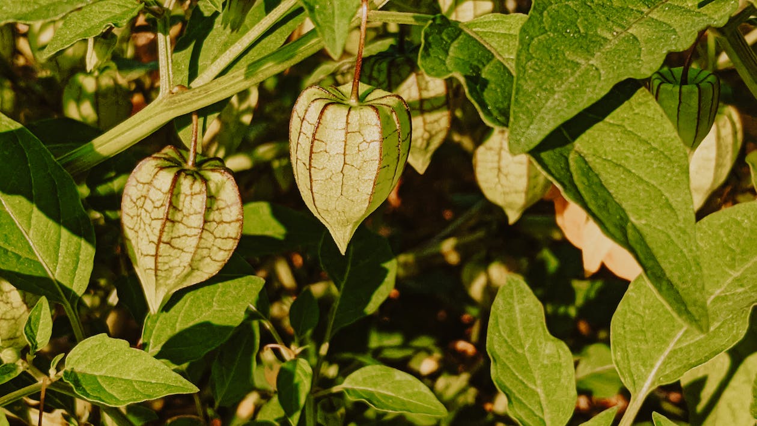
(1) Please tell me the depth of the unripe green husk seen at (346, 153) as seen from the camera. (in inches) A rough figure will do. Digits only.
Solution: 10
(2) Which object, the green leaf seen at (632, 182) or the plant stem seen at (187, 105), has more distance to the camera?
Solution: plant stem
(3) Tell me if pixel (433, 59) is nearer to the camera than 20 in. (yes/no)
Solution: yes
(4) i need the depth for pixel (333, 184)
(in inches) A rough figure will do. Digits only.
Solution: 10
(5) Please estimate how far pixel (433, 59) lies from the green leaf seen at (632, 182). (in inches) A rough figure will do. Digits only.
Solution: 2
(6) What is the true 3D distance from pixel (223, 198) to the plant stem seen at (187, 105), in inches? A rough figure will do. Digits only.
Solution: 1
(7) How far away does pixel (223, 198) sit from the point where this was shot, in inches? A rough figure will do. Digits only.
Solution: 10
